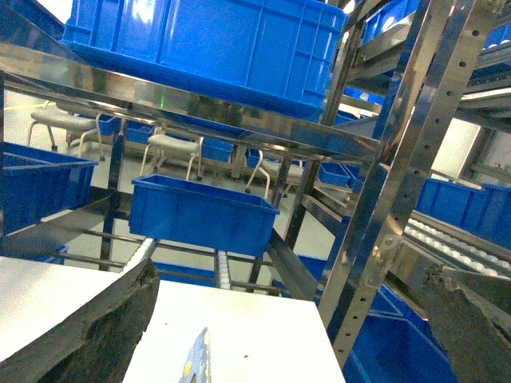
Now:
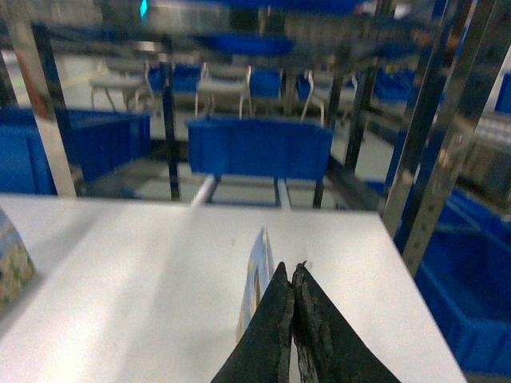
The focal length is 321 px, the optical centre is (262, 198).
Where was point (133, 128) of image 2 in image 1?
[73, 174]
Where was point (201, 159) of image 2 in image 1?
[142, 220]
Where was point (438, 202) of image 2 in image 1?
[370, 294]
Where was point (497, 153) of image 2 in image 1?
[420, 257]
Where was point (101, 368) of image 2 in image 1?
out of view
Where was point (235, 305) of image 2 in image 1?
out of view
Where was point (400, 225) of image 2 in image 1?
[334, 311]
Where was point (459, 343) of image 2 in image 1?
out of view
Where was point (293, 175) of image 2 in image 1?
[235, 249]
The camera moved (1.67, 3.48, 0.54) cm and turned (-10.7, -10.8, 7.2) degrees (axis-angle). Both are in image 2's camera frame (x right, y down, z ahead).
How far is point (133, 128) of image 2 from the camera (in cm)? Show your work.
Match in image 1: (73, 174)
Lens distortion: small
Corrected for the turn = (73, 174) rotated by (10.7, 10.8, -7.2) degrees = (139, 136)
Parallax in y = 136 - 128 = 8 px, too small to triangulate
Estimated depth ~ 111.4 cm
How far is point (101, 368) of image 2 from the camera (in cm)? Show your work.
Match in image 1: out of view, so can't triangulate
Estimated depth ~ 34.8 cm
